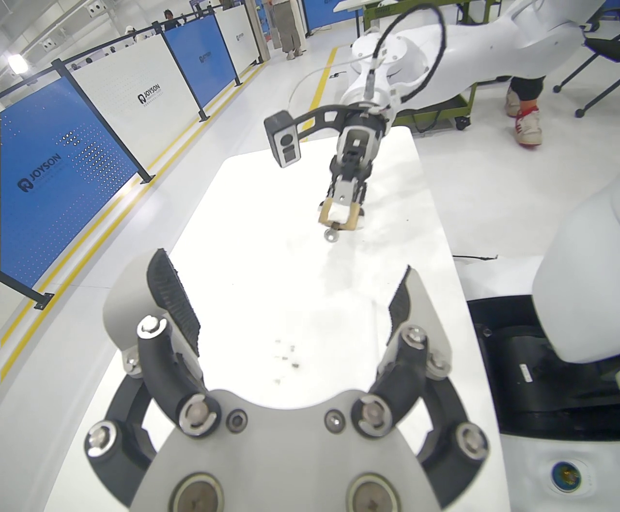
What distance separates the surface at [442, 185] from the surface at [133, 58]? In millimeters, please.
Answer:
2986
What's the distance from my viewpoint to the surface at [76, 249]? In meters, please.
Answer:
1.783
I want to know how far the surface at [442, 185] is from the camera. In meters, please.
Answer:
1.308
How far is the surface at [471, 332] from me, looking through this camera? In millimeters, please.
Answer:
296
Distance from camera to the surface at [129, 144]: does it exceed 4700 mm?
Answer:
no
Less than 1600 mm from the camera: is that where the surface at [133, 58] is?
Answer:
no
